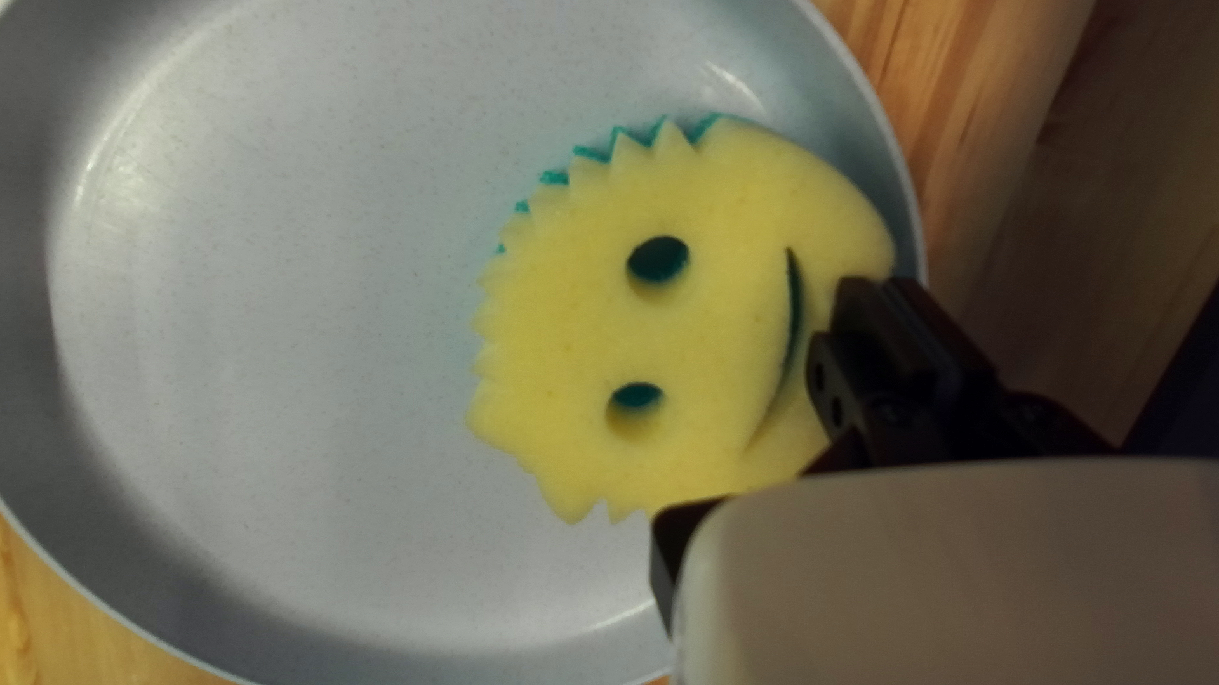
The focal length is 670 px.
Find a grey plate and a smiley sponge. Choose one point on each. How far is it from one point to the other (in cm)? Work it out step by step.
Grey plate: pixel (273, 153), depth: about 16.7 cm
Smiley sponge: pixel (640, 355), depth: about 16.2 cm
Offset in the image plane: about 10.4 cm
Depth offset = 16.7 - 16.2 = 0.5 cm
Distance = sqrt(offset in the image plane^2 + depth offset^2) = sqrt(10.4^2 + 0.5^2) = 10.4 cm
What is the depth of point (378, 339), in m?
0.191
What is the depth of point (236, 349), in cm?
18.7
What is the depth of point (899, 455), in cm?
10.2
